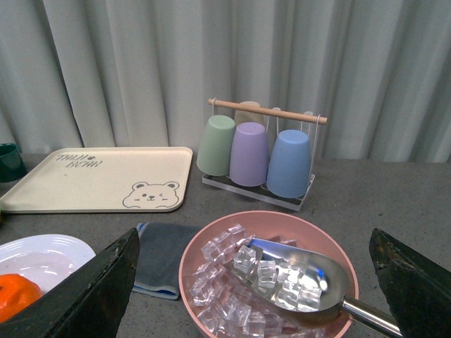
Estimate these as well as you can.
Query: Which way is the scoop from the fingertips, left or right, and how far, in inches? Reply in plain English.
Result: Estimate: 4.0 inches right.
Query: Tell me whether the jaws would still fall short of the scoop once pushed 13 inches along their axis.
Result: no
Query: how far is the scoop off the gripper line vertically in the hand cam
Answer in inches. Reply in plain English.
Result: Looks like 7.2 inches down.
